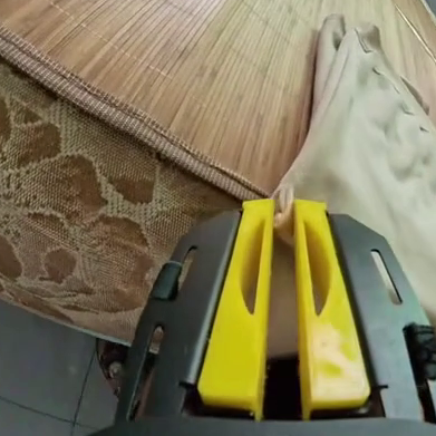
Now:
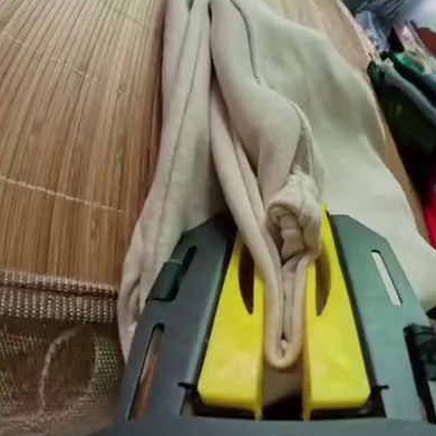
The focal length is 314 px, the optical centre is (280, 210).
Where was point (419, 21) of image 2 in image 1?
out of view
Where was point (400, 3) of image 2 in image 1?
out of view
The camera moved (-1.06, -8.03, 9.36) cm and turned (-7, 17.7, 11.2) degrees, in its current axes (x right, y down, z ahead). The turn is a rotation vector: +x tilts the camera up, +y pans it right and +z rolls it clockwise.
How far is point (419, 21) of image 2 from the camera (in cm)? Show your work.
Same point in image 1: out of view, so can't triangulate
Depth by eye: about 243.8 cm
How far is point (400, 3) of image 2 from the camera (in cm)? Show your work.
Same point in image 1: out of view, so can't triangulate
Depth by eye: about 238.1 cm
